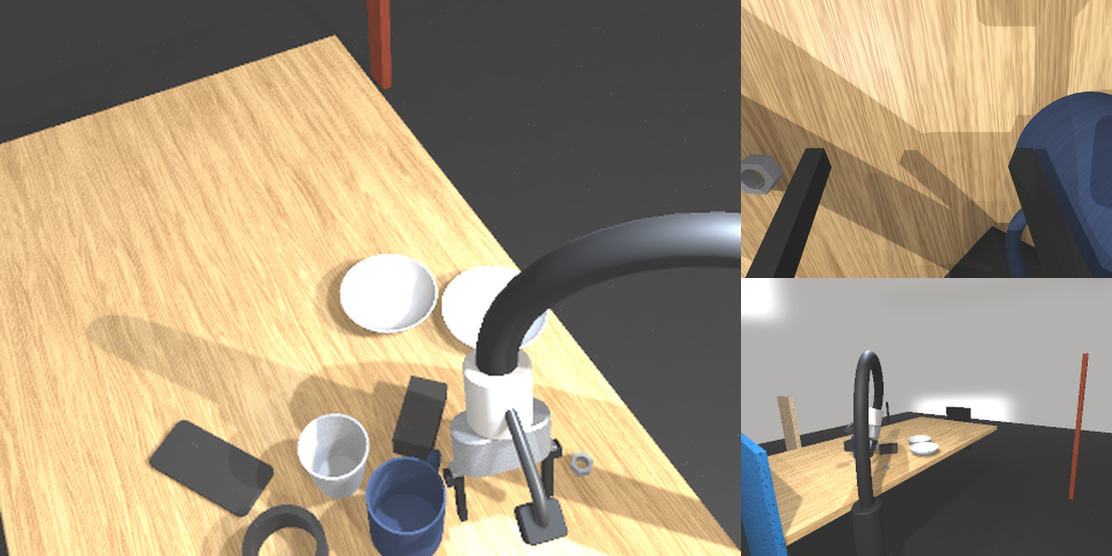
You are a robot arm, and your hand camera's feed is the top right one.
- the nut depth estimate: 6.7 in.
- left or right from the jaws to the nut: Left.
